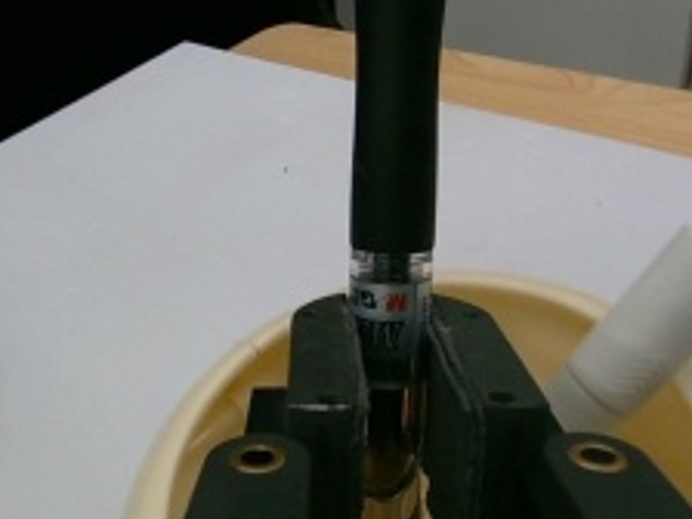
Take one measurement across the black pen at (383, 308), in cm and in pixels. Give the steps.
Real size ~ 1.0 cm
Opposite edges: (354, 308), (428, 309)
Size in the image = sqrt((428 - 354)**2 + (309 - 308)**2) = 74 px
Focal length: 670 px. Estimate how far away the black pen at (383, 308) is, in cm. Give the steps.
Depth = focal length * real size / size in the image = 670 * 1.0 / 74 = 9.1 cm
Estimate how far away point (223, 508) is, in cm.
6.3
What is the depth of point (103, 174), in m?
0.399
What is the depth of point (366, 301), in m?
0.094
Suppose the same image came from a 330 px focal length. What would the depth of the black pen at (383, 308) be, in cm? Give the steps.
Depth = focal length * real size / size in the image = 330 * 1.0 / 74 = 4.5 cm
